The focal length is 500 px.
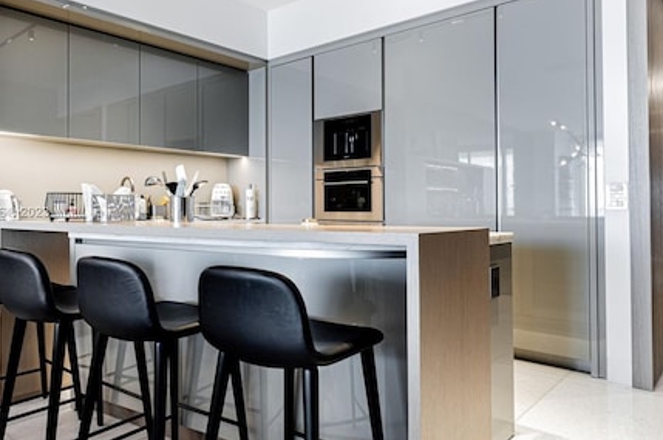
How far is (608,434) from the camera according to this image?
7.17ft

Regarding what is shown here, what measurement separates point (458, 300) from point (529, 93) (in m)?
2.15

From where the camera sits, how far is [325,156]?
178 inches

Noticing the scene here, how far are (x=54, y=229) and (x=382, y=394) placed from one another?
1.65m

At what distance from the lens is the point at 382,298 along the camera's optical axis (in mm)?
1680

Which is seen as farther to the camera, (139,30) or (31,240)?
(139,30)

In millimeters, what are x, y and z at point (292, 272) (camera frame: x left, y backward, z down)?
(137, -1814, 188)

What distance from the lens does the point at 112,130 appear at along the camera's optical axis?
4.10 m

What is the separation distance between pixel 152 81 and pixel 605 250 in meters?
3.74

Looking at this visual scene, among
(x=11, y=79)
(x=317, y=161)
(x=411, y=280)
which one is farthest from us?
(x=317, y=161)

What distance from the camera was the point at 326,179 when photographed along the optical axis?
448 centimetres

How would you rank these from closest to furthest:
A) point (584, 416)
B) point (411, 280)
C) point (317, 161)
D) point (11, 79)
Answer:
point (411, 280), point (584, 416), point (11, 79), point (317, 161)

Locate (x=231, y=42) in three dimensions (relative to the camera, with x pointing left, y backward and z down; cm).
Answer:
(92, -461, -163)

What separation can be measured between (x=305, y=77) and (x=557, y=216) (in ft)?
8.57

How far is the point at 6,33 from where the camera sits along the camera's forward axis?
139 inches

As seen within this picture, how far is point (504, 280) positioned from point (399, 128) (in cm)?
207

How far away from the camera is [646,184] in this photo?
2.71 meters

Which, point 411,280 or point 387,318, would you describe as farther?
point 387,318

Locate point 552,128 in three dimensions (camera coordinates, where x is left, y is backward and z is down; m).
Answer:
(-1.38, -3.08, -0.57)

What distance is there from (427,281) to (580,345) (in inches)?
84.5

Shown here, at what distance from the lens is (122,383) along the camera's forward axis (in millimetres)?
2435

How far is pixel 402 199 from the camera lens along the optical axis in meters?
3.91

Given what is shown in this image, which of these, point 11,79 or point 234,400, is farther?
point 11,79
